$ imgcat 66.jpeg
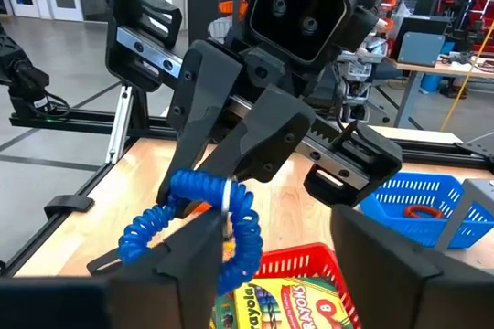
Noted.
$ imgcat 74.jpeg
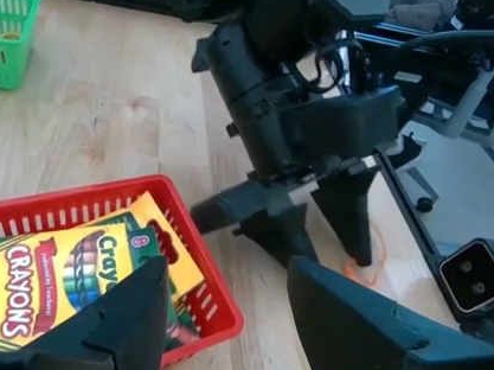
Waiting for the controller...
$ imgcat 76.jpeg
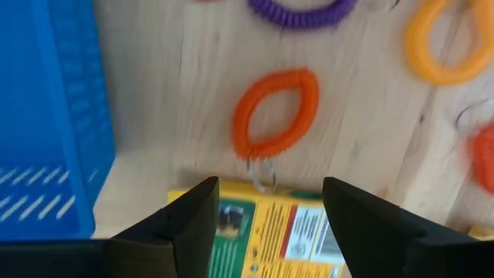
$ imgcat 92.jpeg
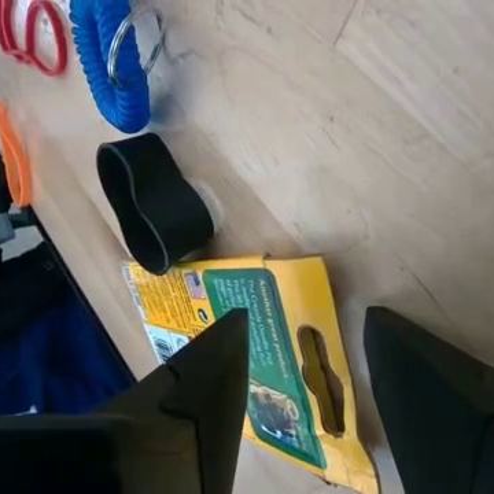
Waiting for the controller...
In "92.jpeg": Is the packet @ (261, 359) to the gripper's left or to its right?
left

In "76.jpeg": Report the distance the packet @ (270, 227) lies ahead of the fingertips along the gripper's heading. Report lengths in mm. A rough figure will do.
roughly 29 millimeters

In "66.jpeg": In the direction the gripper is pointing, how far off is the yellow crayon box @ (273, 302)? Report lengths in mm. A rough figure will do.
roughly 105 millimeters

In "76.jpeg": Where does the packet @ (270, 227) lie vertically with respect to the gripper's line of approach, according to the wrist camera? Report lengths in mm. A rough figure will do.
down 46 millimeters

